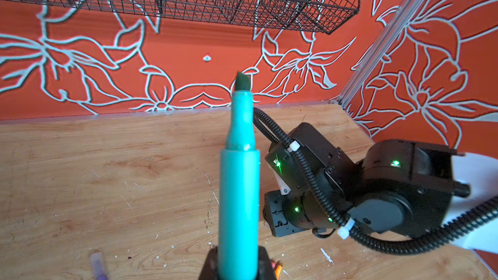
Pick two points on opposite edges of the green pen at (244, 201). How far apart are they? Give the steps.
Actual size ≈ 1.4 cm
Opposite edges: (219, 201), (259, 202)
Size in the image = √((259 - 219)² + (202 - 201)²) = 40 px
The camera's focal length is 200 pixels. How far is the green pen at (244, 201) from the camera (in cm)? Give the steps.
Depth = focal length × actual size / size in the image = 200 × 1.4 / 40 = 7.0 cm
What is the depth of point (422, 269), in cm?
42.2
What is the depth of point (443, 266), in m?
0.437
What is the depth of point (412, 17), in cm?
60.0
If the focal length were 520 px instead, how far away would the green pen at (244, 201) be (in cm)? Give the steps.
Depth = focal length × actual size / size in the image = 520 × 1.4 / 40 = 18.2 cm
